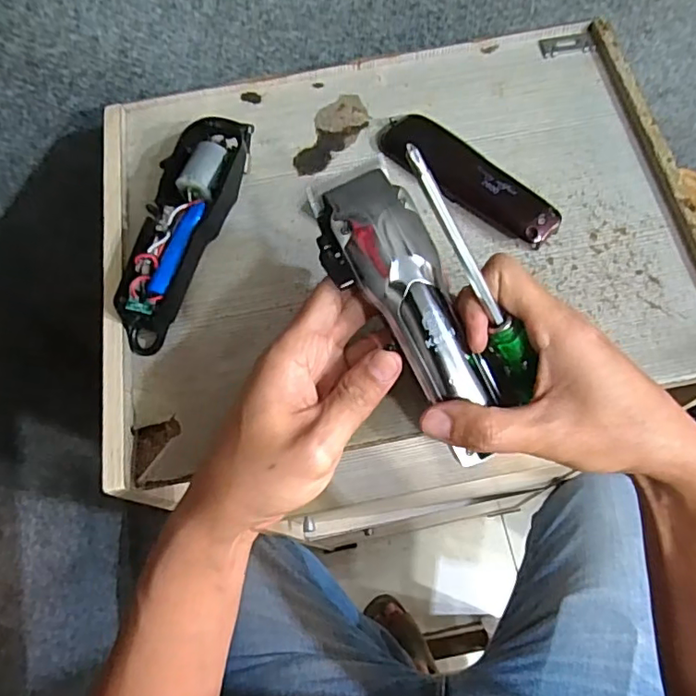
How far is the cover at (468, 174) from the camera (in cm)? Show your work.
Edge pixels: (387, 123), (552, 236)
Actual span ~ 14.1 cm
Span in the image = sqrt((552 - 387)**2 + (236 - 123)**2) = 200 px
Focal length ~ 560 px
Depth = focal length * actual span / span in the image = 560 * 14.1 / 200 = 39.5 cm
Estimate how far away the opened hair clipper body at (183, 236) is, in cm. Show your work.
Edge pixels: (221, 117), (138, 354)
Actual span ~ 17.2 cm
Span in the image = sqrt((221 - 138)**2 + (354 - 117)**2) = 251 px
Depth = focal length * actual span / span in the image = 560 * 17.2 / 251 = 38.4 cm
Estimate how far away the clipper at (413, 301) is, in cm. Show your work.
Edge pixels: (359, 170), (477, 404)
Actual span ~ 13.7 cm
Span in the image = sqrt((477 - 359)**2 + (404 - 170)**2) = 262 px
Depth = focal length * actual span / span in the image = 560 * 13.7 / 262 = 29.3 cm
